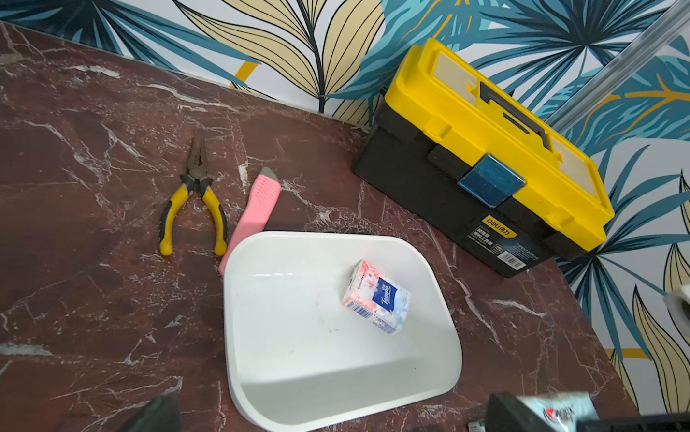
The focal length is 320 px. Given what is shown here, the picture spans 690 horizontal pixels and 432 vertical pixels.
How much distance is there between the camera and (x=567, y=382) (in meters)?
0.505

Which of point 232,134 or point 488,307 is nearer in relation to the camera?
point 232,134

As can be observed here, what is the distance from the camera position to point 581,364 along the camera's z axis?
548 millimetres

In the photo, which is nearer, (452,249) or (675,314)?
(675,314)

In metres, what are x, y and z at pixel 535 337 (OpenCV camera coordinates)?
(0.302, 0.183, 0.528)

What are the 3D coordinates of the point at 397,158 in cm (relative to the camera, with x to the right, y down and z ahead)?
(7.6, -7.8, 48.1)

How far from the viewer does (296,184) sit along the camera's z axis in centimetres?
46.0

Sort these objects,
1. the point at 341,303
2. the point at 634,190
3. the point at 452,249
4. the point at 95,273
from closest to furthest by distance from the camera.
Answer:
the point at 95,273
the point at 341,303
the point at 452,249
the point at 634,190

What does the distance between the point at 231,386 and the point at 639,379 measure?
2.441 feet

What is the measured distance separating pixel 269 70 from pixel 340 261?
1.095 feet

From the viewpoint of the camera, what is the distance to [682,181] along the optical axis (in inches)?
23.36

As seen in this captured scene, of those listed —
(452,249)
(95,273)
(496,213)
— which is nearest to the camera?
(95,273)

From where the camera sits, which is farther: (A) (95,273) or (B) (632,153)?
(B) (632,153)

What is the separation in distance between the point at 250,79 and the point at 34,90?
0.276 meters

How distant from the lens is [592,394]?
52.0 cm

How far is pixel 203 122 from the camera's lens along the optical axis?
0.439 meters

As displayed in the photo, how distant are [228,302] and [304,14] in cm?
40.8

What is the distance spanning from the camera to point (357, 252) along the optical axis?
0.382 meters

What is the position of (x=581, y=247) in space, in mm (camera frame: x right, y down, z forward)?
(332, 43, 472)

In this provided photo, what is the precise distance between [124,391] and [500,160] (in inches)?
18.38

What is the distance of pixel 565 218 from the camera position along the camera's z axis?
0.458m

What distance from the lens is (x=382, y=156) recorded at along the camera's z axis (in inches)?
19.17

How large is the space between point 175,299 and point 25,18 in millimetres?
407
